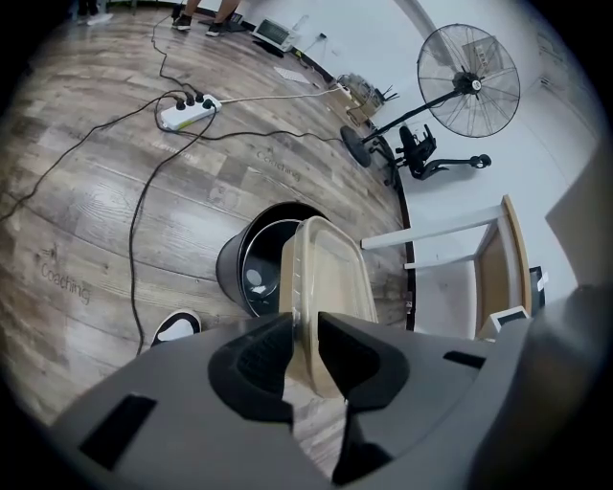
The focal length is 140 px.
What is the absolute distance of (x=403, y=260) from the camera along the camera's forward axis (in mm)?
1452

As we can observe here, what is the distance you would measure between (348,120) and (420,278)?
6.439 feet

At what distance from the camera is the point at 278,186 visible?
573 mm

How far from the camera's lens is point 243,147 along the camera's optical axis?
19.63 inches

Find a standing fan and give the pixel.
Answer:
[466, 68]

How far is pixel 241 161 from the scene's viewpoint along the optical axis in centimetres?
48.6

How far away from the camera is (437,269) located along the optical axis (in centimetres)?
126.2

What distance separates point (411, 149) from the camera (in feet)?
4.023

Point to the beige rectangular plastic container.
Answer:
(329, 278)

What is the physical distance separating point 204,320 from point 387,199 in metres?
1.752

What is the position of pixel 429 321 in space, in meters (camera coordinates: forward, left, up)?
(1.172, -1.298, -0.841)

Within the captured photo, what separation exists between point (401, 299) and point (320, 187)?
52.43 inches

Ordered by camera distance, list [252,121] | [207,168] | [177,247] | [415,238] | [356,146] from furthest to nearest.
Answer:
[356,146] > [415,238] > [252,121] > [207,168] > [177,247]

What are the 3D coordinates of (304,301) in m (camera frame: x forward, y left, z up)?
(0.109, 0.002, -0.047)

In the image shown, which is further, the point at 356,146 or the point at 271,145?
the point at 356,146

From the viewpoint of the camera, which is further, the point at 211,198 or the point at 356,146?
the point at 356,146

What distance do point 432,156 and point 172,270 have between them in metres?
2.692

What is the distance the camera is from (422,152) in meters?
1.211

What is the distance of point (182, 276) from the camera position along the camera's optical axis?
0.322 meters
